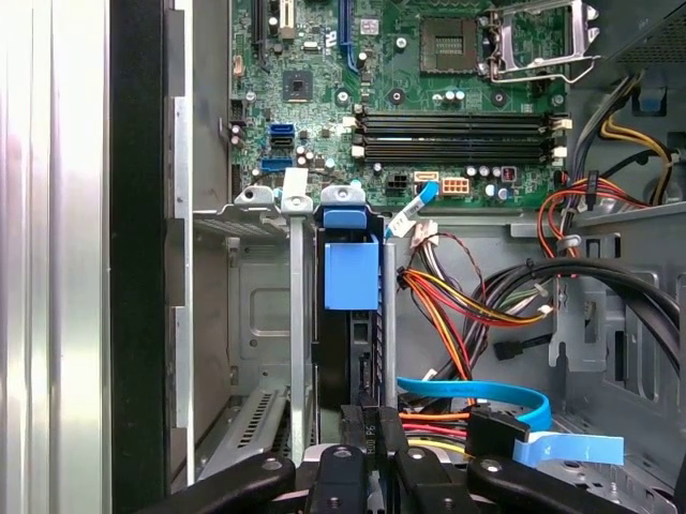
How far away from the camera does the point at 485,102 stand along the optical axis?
1.002 feet

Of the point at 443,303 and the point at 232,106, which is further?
the point at 232,106

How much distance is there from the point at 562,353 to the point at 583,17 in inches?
8.90

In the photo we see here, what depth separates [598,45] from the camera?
28.1 cm

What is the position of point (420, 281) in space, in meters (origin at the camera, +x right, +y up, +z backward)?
(0.049, -0.012, -0.268)

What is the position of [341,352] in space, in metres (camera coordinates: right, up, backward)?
(-0.001, -0.036, -0.168)

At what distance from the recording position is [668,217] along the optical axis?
8.40 inches

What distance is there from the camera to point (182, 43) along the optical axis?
152 mm

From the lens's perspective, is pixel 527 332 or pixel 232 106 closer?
pixel 232 106

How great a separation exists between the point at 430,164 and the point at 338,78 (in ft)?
0.30

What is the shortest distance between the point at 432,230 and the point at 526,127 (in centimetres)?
9.9

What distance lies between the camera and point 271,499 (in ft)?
0.32

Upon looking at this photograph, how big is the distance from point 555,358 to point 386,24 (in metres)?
0.26

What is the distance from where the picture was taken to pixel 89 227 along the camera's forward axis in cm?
31.7

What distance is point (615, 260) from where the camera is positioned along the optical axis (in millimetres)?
253

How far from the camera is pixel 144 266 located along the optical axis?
146mm

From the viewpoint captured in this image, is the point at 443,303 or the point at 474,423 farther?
the point at 443,303

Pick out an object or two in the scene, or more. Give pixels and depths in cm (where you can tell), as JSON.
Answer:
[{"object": "dark slab", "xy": [359, 354], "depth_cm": 16.8}, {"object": "light blue flat cable", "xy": [482, 389]}, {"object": "green motherboard", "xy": [429, 87], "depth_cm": 30.5}]
